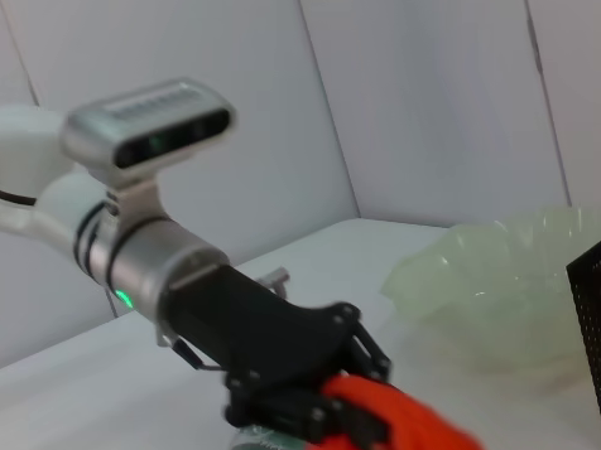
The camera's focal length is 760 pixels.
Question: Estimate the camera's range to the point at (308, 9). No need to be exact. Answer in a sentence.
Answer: It's about 0.99m away.

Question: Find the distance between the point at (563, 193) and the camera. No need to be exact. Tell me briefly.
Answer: Close to 0.72m.

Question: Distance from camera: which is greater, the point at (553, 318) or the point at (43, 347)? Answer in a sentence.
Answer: The point at (43, 347) is deeper.

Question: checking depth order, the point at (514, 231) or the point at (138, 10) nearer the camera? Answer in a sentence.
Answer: Pretty sure it's the point at (514, 231).

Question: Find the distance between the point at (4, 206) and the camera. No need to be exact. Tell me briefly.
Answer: 0.52m or so.

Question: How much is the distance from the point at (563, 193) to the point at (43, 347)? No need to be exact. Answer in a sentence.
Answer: It comes to 0.59m.

